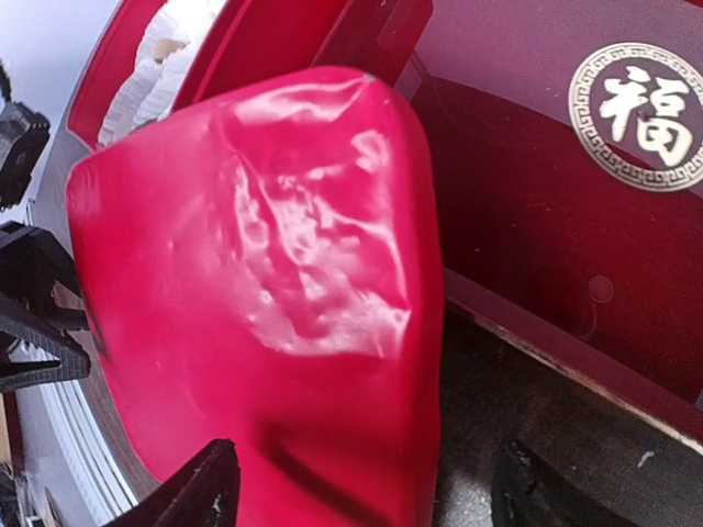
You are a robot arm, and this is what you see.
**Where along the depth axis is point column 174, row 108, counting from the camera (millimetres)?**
114 millimetres

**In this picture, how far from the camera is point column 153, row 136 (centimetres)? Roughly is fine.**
10 centimetres

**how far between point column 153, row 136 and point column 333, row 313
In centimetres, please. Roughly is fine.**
8 centimetres

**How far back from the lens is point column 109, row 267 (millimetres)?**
128 millimetres

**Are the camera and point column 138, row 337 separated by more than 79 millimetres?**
yes

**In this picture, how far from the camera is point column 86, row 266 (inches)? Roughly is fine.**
6 inches

